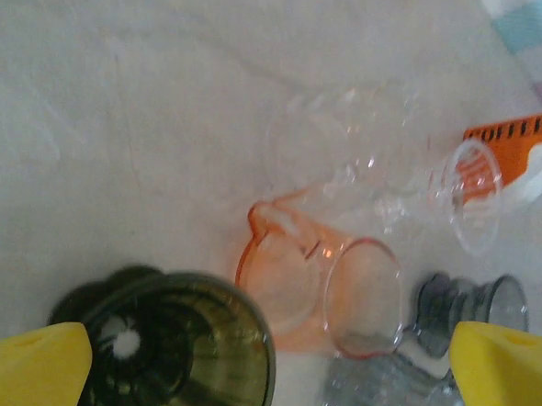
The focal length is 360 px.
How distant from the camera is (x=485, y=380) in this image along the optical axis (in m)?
0.079

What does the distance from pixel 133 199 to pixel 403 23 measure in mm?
373

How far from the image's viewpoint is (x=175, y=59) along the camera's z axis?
0.248 m

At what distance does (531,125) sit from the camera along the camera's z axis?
421 millimetres

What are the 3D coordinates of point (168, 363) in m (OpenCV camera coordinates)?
(-0.061, 0.096, 0.212)

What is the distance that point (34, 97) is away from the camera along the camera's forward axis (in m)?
0.196

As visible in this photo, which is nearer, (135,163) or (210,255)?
(135,163)

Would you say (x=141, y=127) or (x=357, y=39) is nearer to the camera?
(x=141, y=127)

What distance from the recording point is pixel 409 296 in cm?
40.0

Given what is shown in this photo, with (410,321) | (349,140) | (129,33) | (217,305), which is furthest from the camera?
(410,321)

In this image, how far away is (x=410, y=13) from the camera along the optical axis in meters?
0.430

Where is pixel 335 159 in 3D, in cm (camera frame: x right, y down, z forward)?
(6.1, -4.1, 33.9)

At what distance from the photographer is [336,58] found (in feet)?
1.140

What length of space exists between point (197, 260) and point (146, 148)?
0.083m

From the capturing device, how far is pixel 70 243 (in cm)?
20.3

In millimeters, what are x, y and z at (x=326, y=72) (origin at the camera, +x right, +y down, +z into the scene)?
(52, -122, 338)

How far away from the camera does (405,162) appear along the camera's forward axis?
1.339 ft

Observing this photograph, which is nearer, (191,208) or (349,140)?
(191,208)

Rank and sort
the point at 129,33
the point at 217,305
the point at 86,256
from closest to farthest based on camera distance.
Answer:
the point at 217,305
the point at 86,256
the point at 129,33

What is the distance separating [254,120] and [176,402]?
201 mm

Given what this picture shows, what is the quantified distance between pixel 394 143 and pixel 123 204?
0.293 metres

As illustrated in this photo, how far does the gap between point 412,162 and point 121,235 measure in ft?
1.075

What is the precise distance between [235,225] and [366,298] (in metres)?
0.107
